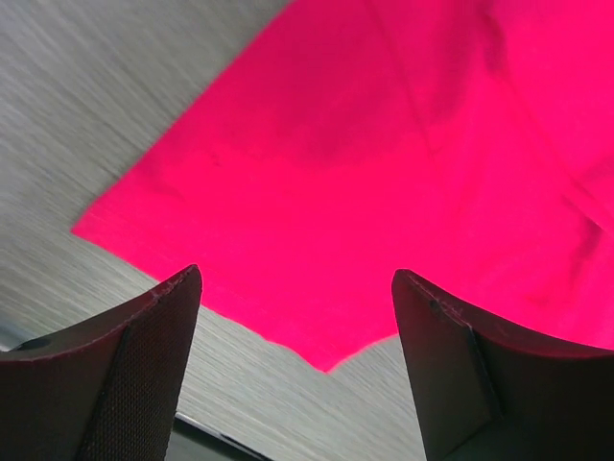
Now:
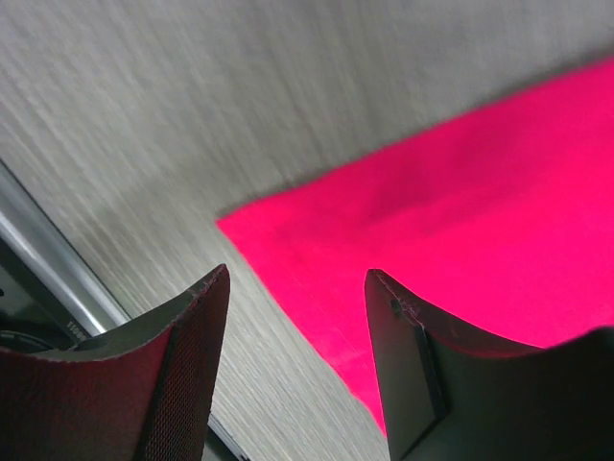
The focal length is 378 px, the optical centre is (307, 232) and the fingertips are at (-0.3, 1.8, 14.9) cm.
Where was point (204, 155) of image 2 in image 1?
[34, 176]
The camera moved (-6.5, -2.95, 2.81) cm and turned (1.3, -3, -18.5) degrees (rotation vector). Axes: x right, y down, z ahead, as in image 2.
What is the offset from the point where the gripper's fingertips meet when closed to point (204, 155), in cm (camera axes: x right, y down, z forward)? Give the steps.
In image 1: (34, 176)
Lens distortion: small
Without the rotation = (34, 176) rotated by (-1.3, 3, 18.5) degrees = (93, 109)
Shift in x = 93 - 204 = -111 px
Pixels from centre = 93 - 307 = -214 px
Depth = (focal length * move right - pixels from centre * move ahead) / shift = (378 * (-6.5) - (-214) * 2.81) / (-111) = (-2457 - (-601.34)) / (-111) = -1855.66 / (-111) = 16.7 cm
Right of the camera = (x - centre x) * depth / focal length = (204 - 307) * 16.7 / 378 = -4.6 cm
Down from the camera = (y - centre y) * depth / focal length = (155 - 232) * 16.7 / 378 = -3.4 cm
Offset = (right, down, depth) - fingertips = (-4.6, -3.4, 16.7) - (-0.3, 1.8, 14.9) = (-4.3, -5.2, 1.8) cm
Would closing now pinch that exact spot? no
